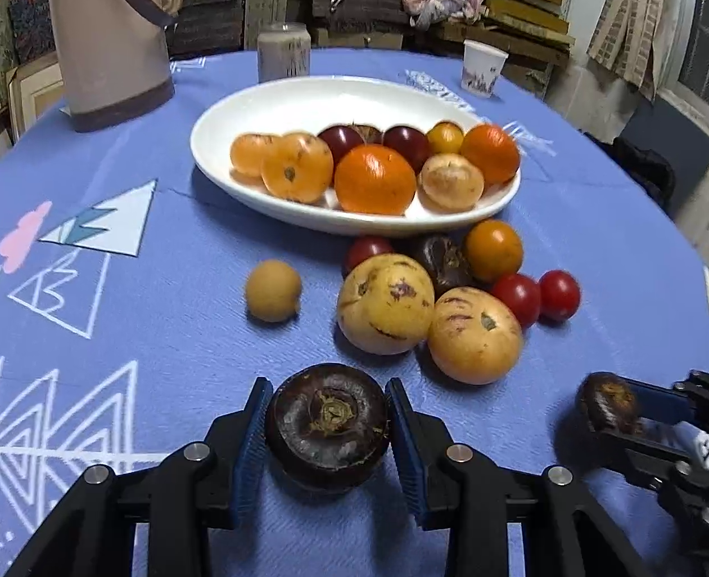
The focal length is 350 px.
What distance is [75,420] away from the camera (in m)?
0.115

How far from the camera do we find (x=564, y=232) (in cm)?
25.3

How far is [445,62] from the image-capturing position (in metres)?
0.595

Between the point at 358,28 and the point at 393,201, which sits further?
the point at 358,28

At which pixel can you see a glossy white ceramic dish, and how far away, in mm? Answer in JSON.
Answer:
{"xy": [271, 102], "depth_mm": 297}

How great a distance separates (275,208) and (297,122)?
176 millimetres

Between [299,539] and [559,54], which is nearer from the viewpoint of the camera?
[299,539]

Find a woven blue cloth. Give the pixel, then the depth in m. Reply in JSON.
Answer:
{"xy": [193, 343], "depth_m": 0.154}

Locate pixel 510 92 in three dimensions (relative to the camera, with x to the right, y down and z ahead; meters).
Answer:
(0.295, -0.362, 0.520)

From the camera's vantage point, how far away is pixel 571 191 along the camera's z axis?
30.3cm

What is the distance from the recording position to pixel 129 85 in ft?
0.990

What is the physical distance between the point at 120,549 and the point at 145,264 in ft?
0.565

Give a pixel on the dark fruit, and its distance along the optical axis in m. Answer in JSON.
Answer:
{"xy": [328, 423], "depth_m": 0.099}

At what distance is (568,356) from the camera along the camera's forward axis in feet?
0.570

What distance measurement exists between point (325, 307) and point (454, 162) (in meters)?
0.131

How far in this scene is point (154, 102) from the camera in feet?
1.127

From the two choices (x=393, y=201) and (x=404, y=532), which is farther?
(x=393, y=201)

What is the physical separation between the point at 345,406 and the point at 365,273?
0.061 metres

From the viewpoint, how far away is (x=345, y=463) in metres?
0.092

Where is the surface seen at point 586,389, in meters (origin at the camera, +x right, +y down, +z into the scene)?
(0.107, 0.045, 0.127)
